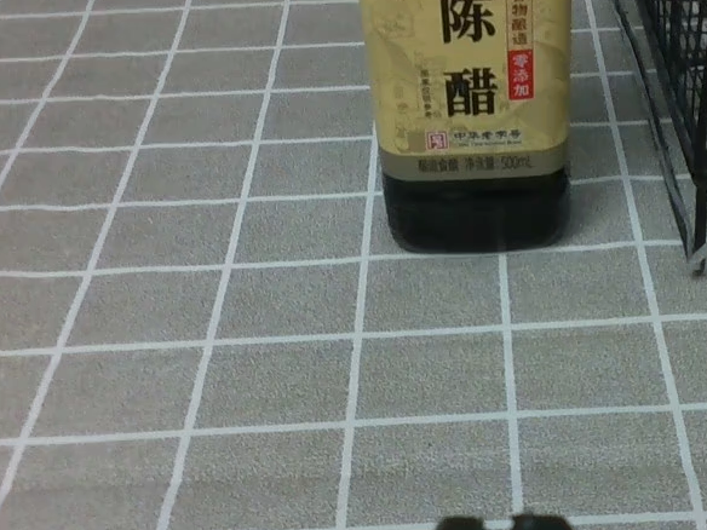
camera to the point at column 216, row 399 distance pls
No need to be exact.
34 centimeters

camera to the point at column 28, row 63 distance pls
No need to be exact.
53 centimeters

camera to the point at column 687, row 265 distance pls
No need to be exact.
37 centimeters

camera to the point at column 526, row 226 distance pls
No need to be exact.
38 centimeters

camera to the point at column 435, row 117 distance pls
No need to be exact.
35 centimeters

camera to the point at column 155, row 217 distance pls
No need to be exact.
42 centimeters

